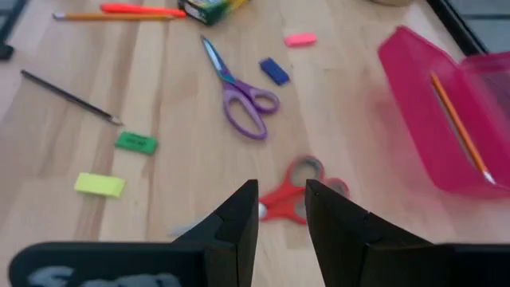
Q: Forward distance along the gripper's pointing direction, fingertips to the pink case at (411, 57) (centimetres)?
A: Still 21.0 centimetres.
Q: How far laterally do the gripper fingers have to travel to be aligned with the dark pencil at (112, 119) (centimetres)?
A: My estimate is 18.9 centimetres left.
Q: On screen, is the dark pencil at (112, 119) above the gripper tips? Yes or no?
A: Yes.
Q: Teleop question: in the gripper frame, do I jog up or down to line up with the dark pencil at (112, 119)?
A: You'd move down.
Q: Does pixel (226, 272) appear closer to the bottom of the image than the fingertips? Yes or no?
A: Yes.
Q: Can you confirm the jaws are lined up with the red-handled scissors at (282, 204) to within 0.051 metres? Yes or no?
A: No
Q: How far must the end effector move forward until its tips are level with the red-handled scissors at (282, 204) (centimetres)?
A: Around 13.9 centimetres to go.
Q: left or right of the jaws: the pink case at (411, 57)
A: My answer: right.
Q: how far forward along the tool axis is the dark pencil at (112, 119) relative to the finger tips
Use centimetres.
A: Around 21.4 centimetres to go.
